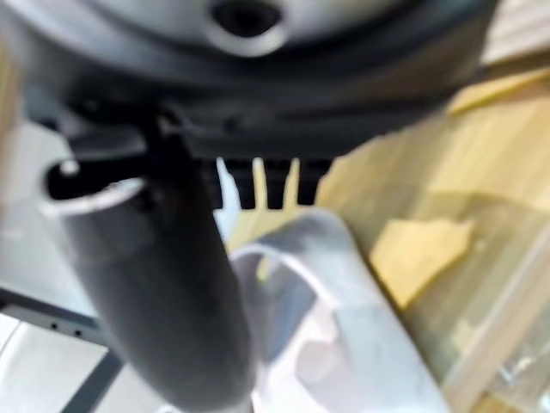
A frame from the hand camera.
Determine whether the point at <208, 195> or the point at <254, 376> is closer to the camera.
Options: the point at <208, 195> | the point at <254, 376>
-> the point at <208, 195>
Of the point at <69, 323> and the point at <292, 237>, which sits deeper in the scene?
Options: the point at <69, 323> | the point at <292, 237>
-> the point at <69, 323>
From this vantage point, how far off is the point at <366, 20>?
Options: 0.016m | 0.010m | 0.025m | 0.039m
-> 0.039m
